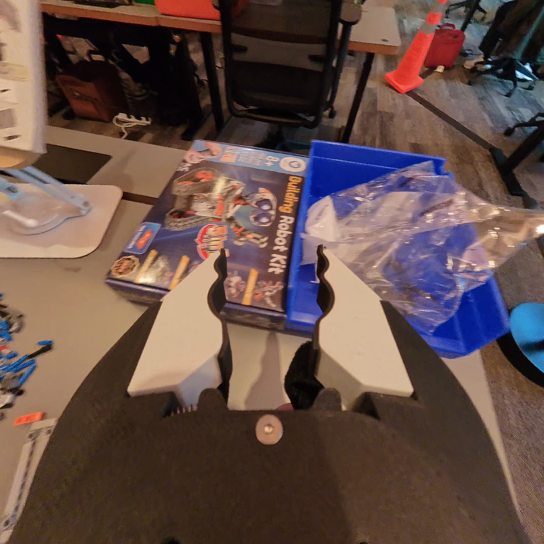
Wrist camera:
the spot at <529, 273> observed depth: 1.235 m.
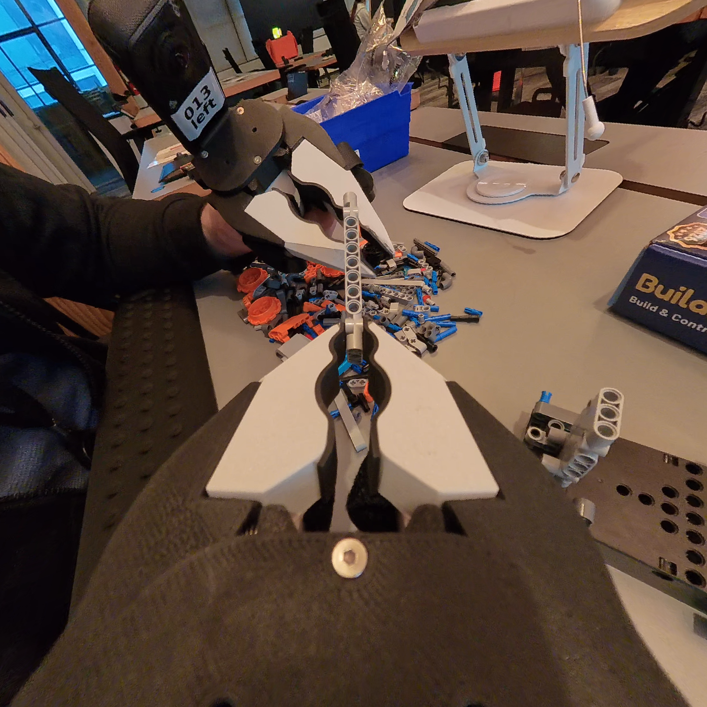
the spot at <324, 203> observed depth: 0.225 m.
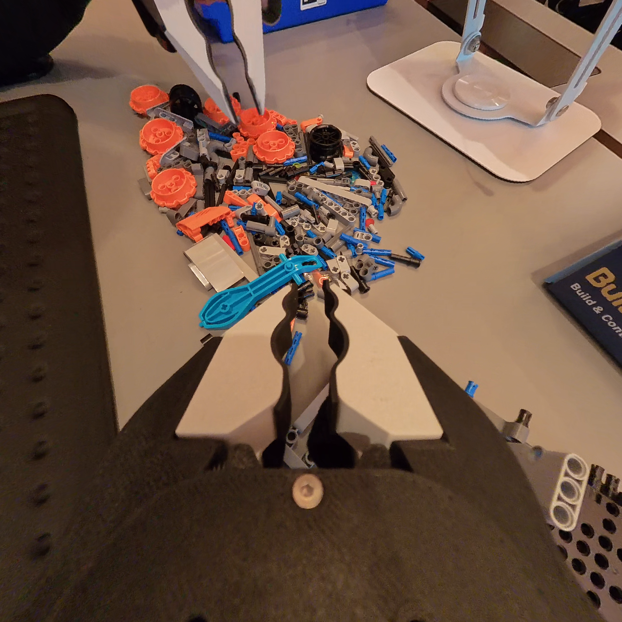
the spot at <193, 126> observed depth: 0.262 m.
